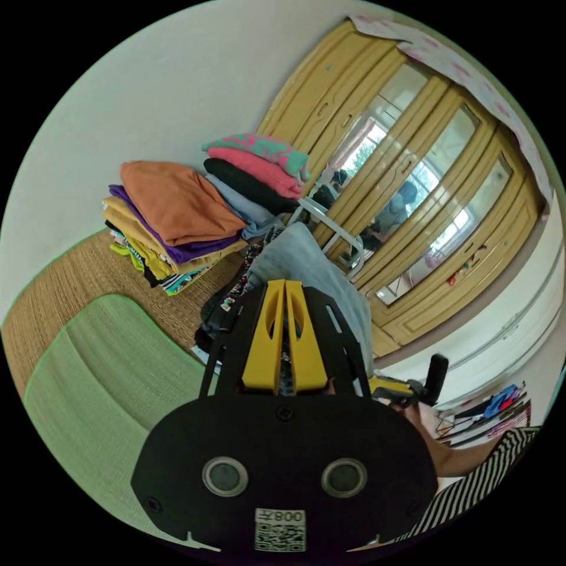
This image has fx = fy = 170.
1. Estimate the distance between the camera and the spot at [226, 379].
Roughly 6.1 centimetres
2. Estimate the distance between the camera and the spot at [248, 180].
Roughly 39.9 centimetres
3. Estimate the distance between the camera and the spot at [219, 429].
Roughly 4.0 centimetres
